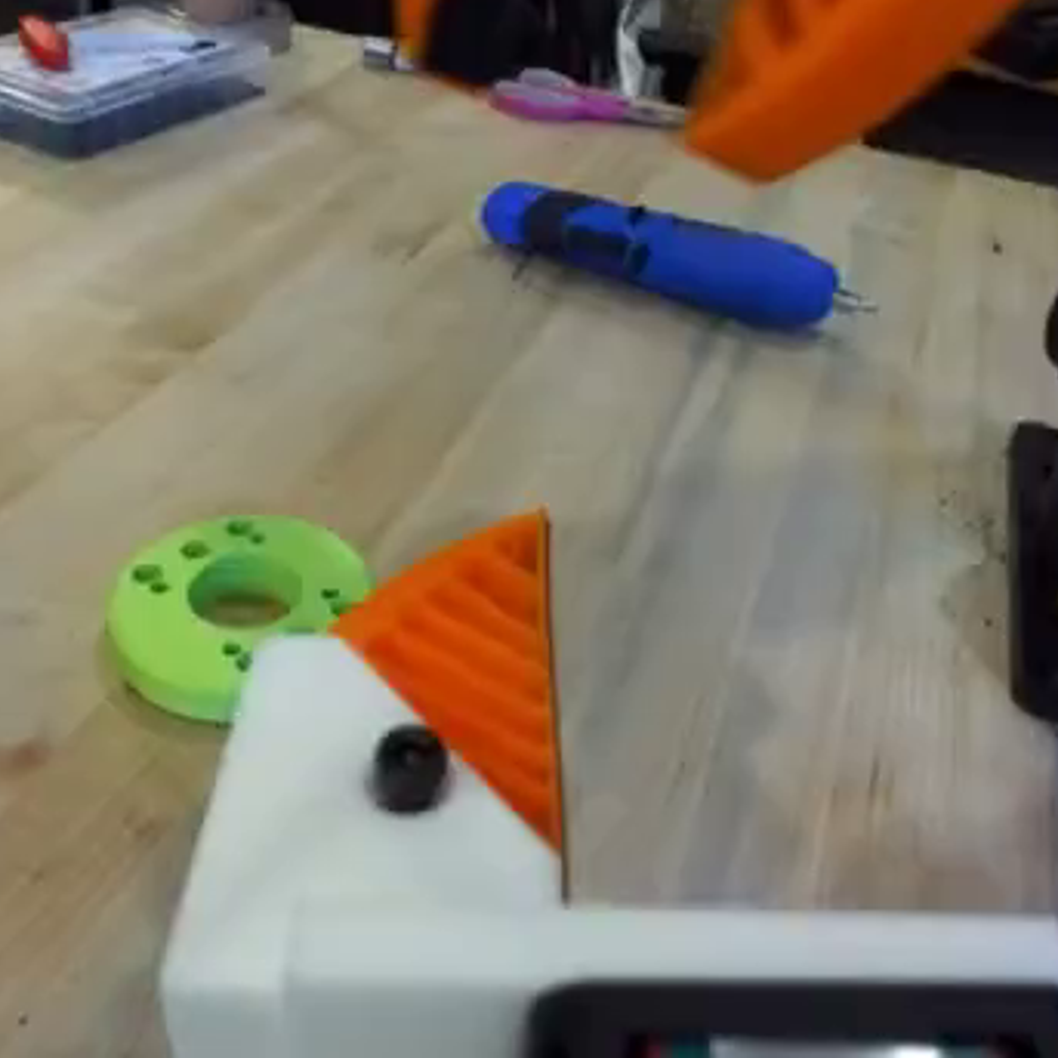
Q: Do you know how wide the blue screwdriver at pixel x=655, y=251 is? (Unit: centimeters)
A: roughly 4.3 cm
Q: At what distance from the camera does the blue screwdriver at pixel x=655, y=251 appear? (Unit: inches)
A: roughly 24.1 in
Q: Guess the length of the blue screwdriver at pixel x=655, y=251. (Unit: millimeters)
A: roughly 208 mm
